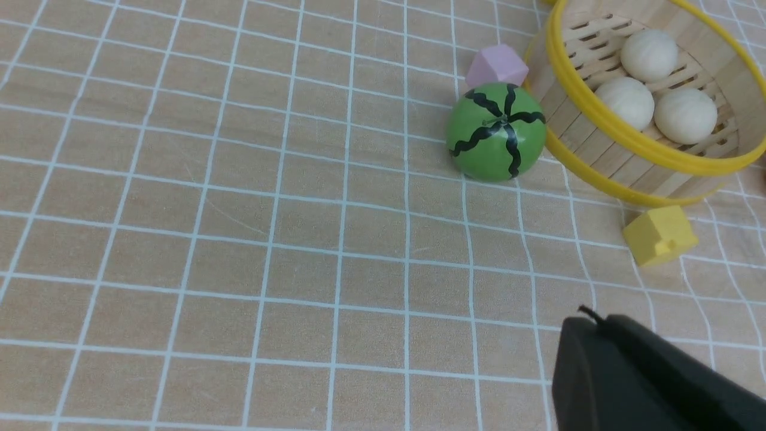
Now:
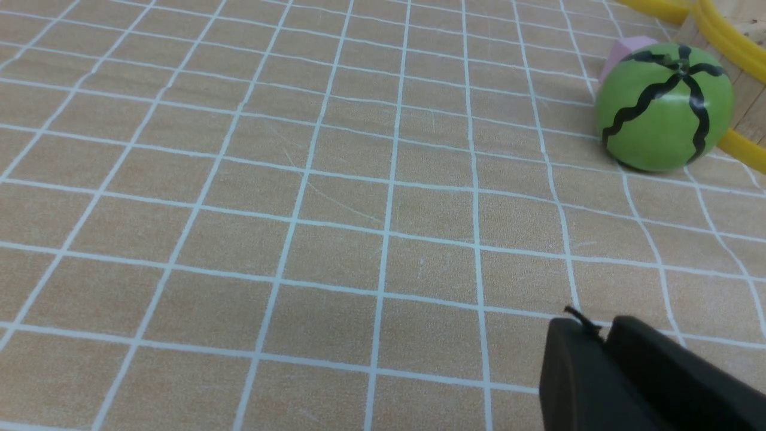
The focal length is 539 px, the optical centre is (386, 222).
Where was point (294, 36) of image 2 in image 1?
[193, 29]
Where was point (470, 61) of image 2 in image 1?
[356, 57]
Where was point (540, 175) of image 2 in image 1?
[398, 184]
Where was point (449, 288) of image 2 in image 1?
[314, 291]
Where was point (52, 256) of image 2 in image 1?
[2, 278]
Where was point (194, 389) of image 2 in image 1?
[125, 381]
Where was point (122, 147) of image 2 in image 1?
[45, 167]
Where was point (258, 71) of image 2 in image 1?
[161, 75]
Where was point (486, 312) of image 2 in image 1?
[340, 310]
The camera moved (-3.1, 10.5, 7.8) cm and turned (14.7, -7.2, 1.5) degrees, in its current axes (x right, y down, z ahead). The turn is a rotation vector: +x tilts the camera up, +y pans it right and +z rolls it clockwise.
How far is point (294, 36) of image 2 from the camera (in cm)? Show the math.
In image 1: (193, 29)
Lens distortion: small
Corrected for the turn = (193, 29) rotated by (-14.7, 7.2, -1.5) degrees = (272, 183)
Shift in y = 183 - 36 = 147 px
Pixels from centre = 183 - 222 = -39 px
Depth = (focal length * move down - pixels from centre * move ahead) / shift = (539 * 10.5 - (-39) * 7.8) / 147 = (5659.5 - (-304.2)) / 147 = 5963.7 / 147 = 40.6 cm
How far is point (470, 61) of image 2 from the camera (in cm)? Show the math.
In image 1: (356, 57)
Lens distortion: small
Corrected for the turn = (356, 57) rotated by (-14.7, 7.2, -1.5) degrees = (422, 200)
Shift in y = 200 - 61 = 139 px
Pixels from centre = 200 - 222 = -22 px
Depth = (focal length * move down - pixels from centre * move ahead) / shift = (539 * 10.5 - (-22) * 7.8) / 139 = (5659.5 - (-171.6)) / 139 = 5831.1 / 139 = 42.0 cm
